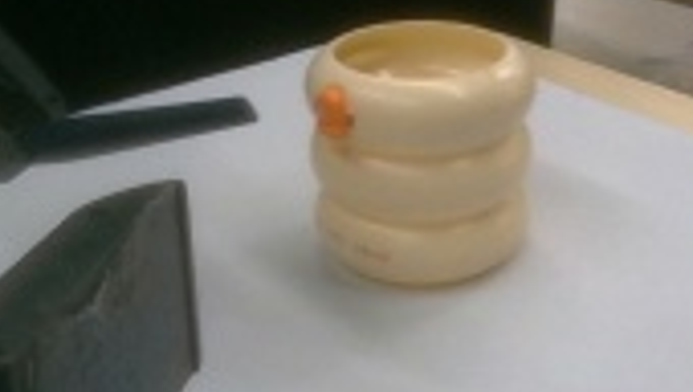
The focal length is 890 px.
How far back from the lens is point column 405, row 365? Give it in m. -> 0.357
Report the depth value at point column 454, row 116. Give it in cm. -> 35.7
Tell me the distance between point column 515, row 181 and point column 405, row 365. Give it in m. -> 0.096
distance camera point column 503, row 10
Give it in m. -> 1.598
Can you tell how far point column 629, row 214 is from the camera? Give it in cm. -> 45.0
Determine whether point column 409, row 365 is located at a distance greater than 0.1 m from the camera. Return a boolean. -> True
